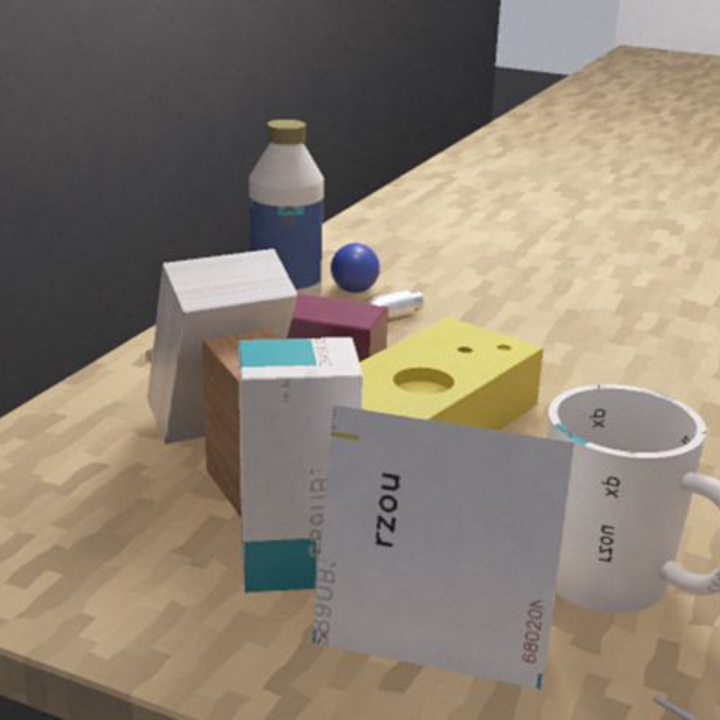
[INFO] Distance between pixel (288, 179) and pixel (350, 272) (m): 0.098 meters
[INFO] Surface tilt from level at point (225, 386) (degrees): 90 degrees
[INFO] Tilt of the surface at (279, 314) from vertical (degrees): 24 degrees
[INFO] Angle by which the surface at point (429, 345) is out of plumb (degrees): 90 degrees
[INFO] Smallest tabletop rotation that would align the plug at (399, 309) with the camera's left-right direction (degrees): 34 degrees
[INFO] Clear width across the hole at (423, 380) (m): 0.039 meters
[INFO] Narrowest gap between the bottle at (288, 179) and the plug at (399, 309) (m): 0.055 meters
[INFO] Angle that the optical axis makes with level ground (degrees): 25 degrees
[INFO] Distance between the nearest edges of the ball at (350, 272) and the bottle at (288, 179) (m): 0.008 meters
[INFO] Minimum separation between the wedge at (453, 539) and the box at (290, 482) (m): 0.016 meters
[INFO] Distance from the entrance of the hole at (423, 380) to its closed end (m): 0.010 meters
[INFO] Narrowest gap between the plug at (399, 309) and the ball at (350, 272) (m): 0.034 meters
